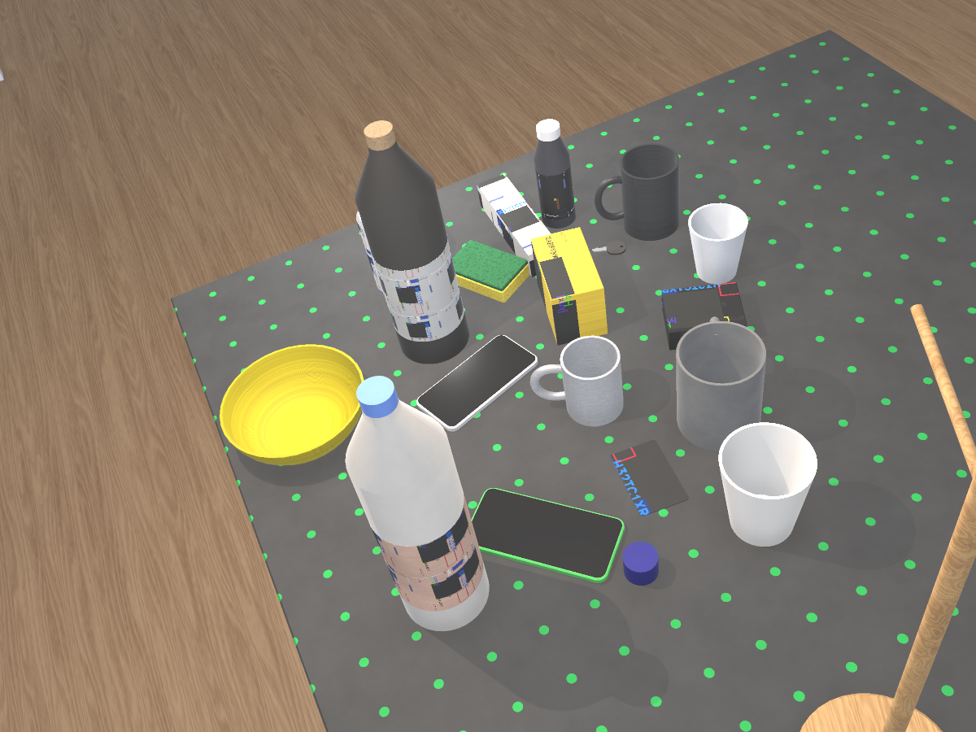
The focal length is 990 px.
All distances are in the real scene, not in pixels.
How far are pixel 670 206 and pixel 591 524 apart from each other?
46.5cm

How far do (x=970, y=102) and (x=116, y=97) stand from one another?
2.66 meters

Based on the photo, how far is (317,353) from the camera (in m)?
1.19

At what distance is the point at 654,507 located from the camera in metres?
1.03

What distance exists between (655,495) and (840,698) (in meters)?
0.27

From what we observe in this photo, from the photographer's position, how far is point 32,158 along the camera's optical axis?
10.454 ft

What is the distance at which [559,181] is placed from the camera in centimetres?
129.4

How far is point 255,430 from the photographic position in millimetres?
1166

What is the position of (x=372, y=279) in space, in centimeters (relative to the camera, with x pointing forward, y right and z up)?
(133.6, -15.5, 11.7)

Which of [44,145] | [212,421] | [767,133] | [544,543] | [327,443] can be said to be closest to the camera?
[544,543]

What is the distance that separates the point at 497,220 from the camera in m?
1.35

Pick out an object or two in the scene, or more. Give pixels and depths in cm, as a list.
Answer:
- bowl [293,404]: 119.6 cm
- mug [718,363]: 109.0 cm

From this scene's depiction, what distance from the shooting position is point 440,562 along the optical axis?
2.897ft

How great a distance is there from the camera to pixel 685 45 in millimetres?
3064

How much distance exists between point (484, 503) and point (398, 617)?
15.1cm

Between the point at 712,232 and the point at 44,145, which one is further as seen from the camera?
the point at 44,145

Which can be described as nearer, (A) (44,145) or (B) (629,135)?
(B) (629,135)

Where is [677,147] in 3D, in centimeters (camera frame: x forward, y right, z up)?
(143.2, 27.4, 31.5)
